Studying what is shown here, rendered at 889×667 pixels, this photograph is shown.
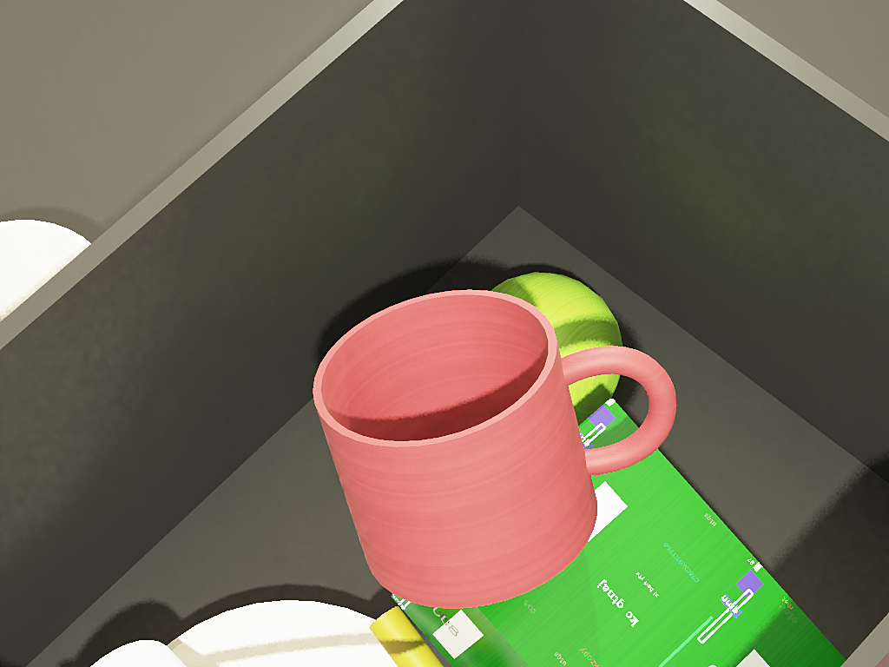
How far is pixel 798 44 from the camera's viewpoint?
3.870 ft

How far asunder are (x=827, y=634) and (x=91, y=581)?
1.000 ft

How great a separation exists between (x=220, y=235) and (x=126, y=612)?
19.5 centimetres

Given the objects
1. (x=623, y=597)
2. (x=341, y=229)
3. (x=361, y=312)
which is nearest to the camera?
(x=623, y=597)

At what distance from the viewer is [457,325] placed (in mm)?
913

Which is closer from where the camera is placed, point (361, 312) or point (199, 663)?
point (199, 663)

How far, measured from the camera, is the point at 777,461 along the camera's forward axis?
106.2cm

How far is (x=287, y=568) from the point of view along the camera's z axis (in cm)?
103.9

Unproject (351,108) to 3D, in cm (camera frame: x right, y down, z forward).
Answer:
(-3.5, -8.6, 93.8)

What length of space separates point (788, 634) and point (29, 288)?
13.81 inches

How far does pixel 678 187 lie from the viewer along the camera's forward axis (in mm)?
1013

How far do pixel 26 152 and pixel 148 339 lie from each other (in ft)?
0.849

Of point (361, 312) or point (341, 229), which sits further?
point (361, 312)

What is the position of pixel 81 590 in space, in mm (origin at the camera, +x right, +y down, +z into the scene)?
(-149, 105, 1014)

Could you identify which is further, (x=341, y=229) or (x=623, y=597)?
(x=341, y=229)

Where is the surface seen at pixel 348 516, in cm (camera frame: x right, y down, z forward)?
(-4.1, 7.8, 105.1)

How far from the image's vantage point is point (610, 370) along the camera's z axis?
34.32 inches

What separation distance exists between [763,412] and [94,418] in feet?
1.008

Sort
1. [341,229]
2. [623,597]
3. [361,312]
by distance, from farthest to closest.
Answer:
[361,312] > [341,229] > [623,597]

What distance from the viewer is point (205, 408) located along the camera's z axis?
100.1 centimetres

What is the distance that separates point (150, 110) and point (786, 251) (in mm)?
336

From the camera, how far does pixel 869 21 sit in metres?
1.186

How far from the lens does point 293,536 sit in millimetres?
1047
